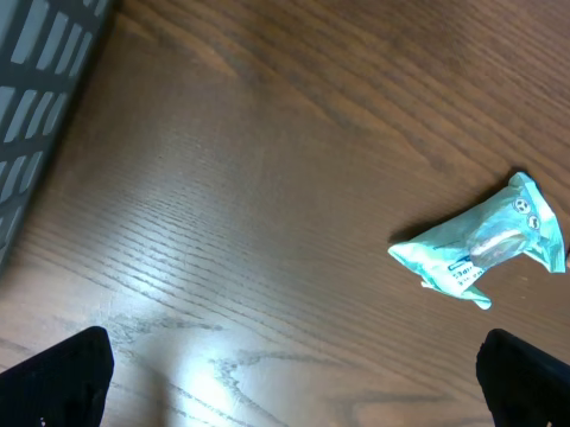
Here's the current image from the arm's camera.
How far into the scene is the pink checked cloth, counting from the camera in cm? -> There isn't a pink checked cloth in this view.
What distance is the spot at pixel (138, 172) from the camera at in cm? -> The scene depth at the spot at pixel (138, 172) is 28.0 cm.
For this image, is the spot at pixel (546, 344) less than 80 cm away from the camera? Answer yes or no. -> yes
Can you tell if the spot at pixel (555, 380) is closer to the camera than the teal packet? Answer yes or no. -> yes
